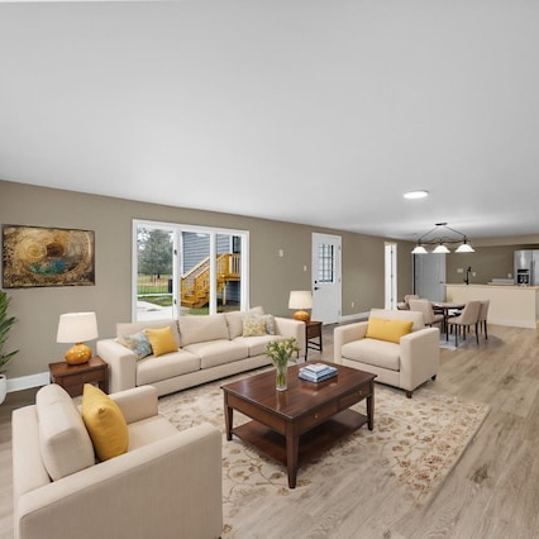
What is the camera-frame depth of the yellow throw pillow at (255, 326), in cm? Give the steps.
Edge pixels: (242, 327), (266, 327)
True size across the line of sight ≈ 34.0 cm
Apparent size = 266 - 242 = 24 px
Focal length ≈ 320 px
Depth = focal length × true size / apparent size = 320 × 34.0 / 24 = 453.3 cm
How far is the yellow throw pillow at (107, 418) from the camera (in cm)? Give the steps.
Edge pixels: (90, 383), (117, 456)
True size across the line of sight ≈ 36.0 cm
Apparent size = √((117 - 90)² + (456 - 383)²) = 78 px
Depth = focal length × true size / apparent size = 320 × 36.0 / 78 = 147.7 cm
